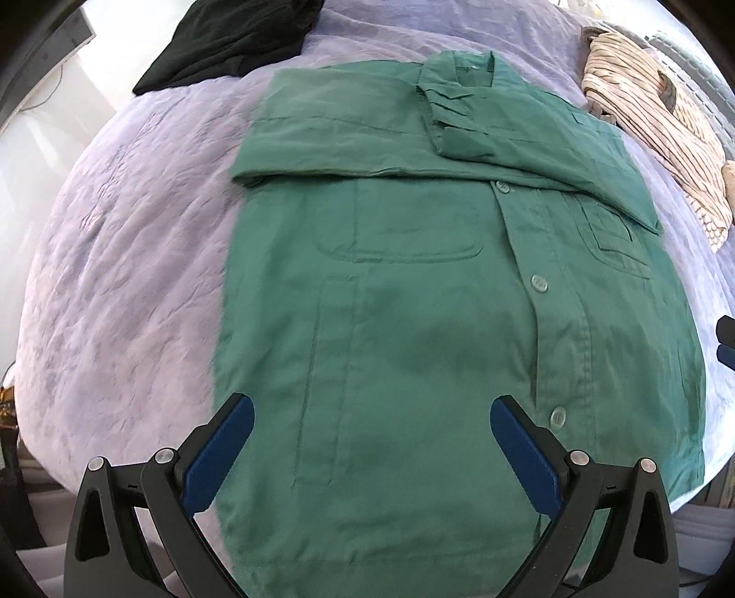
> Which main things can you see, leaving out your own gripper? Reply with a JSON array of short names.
["green shirt", "lavender sheet", "black cloth", "striped cloth"]
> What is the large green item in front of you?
A button-up shirt
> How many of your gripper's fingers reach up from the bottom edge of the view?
Two gripper fingers reach up from the bottom edge.
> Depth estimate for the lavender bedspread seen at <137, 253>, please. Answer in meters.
0.246 metres
